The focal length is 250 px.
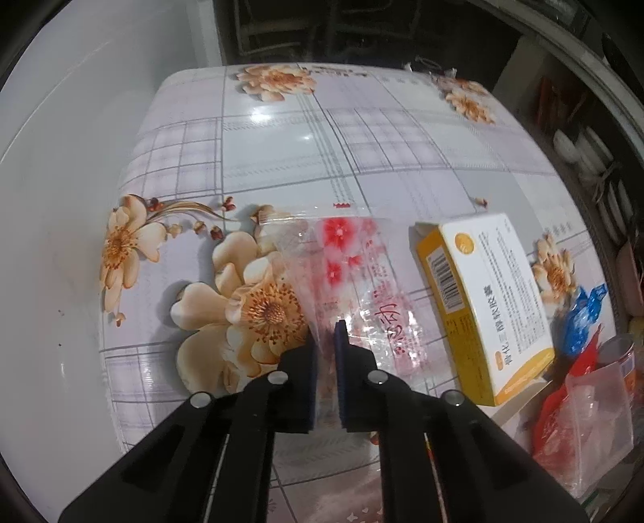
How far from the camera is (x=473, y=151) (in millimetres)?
211

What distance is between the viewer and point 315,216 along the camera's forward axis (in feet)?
0.533

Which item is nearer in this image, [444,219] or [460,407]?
[460,407]

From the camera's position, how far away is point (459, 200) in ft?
0.595

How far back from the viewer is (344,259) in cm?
15.0

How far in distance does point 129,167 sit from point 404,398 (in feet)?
0.817

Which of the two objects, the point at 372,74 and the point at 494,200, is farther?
the point at 372,74

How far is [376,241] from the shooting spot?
16.0cm

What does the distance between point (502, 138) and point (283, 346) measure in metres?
0.365

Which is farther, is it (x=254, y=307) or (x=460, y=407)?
(x=254, y=307)

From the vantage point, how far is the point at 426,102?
24.0 centimetres

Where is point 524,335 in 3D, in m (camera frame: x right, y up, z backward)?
(0.126, -0.040, -0.111)

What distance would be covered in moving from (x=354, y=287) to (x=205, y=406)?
4.13 inches

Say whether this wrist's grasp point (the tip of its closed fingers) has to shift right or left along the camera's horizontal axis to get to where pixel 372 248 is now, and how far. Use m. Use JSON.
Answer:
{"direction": "right", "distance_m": 0.033}

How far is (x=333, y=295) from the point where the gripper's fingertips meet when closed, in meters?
0.024

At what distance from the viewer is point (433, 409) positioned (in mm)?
66

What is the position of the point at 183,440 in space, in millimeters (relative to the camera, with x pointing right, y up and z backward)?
(-38, -47, -48)

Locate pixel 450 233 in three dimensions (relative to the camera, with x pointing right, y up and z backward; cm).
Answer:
(7.7, 2.2, -13.2)

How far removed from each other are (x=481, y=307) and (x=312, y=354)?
0.320ft

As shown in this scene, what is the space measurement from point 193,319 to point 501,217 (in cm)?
21.3

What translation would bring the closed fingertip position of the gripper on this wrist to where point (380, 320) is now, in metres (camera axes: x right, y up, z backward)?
(0.035, 0.005, -0.011)

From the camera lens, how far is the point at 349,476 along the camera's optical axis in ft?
0.351

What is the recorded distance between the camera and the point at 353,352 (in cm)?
9.9

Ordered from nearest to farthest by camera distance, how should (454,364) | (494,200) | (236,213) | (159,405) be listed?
(159,405) → (454,364) → (236,213) → (494,200)

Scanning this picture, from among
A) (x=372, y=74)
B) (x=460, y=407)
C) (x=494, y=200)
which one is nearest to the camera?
(x=460, y=407)

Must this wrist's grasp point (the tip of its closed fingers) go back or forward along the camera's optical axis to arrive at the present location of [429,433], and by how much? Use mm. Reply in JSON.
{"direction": "back", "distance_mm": 67}

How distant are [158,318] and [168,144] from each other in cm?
15.1
